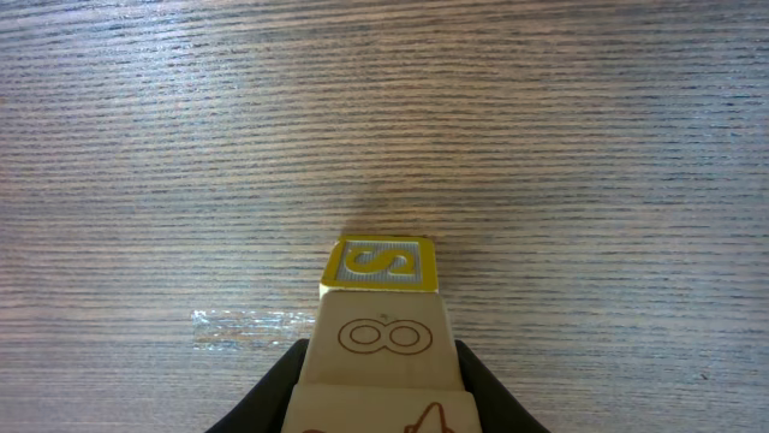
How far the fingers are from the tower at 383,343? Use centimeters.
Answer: about 1.8 cm
